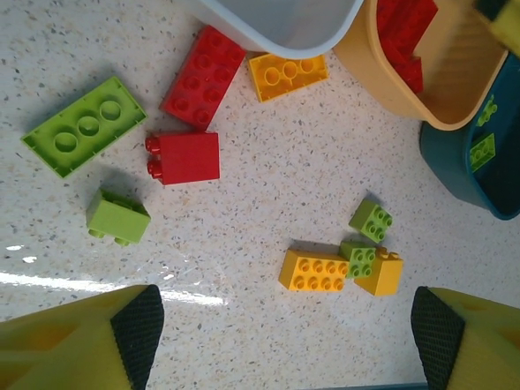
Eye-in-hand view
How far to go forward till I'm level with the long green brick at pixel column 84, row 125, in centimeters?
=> Roughly 12.9 cm.
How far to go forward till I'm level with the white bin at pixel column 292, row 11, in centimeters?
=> Roughly 22.9 cm.
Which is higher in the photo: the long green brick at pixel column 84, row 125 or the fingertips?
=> In the photo, the long green brick at pixel column 84, row 125 appears higher than the fingertips.
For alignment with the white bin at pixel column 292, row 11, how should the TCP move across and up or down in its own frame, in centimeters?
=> The in-plane displacement from the gripper axis to the white bin at pixel column 292, row 11 amounts to 0.2 cm right and 6.7 cm up.
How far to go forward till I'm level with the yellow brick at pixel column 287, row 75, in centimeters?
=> Roughly 19.8 cm.
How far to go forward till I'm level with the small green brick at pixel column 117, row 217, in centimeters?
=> Roughly 10.5 cm.
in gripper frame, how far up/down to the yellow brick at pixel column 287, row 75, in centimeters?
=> The gripper's vertical error to the yellow brick at pixel column 287, row 75, expressed in its own frame, is 2.4 cm up.
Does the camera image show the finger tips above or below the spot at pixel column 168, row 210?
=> The finger tips appear below the spot at pixel column 168, row 210 in the camera image.
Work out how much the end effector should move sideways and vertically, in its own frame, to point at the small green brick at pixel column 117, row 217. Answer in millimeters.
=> Move the gripper 103 mm left and 43 mm down.
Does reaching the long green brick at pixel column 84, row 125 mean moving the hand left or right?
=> I'm going with left.
